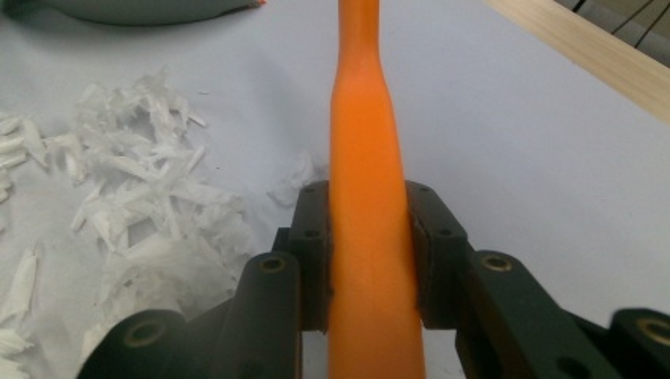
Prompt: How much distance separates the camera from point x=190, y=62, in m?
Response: Approx. 0.221 m

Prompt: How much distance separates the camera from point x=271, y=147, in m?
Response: Approx. 0.189 m

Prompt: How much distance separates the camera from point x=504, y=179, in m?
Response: Approx. 0.188 m

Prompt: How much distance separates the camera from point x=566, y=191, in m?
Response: Approx. 0.186 m

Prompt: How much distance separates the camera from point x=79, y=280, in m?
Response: Approx. 0.146 m

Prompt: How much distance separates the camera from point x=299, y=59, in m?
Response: Approx. 0.229 m

